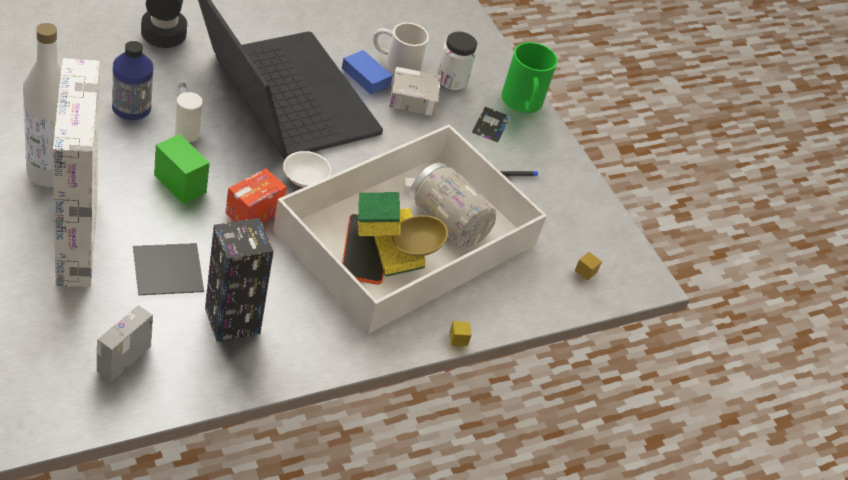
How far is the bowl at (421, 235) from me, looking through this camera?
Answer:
2.17 meters.
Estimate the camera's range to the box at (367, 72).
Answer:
2.48 meters.
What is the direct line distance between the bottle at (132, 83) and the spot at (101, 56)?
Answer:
0.20 meters.
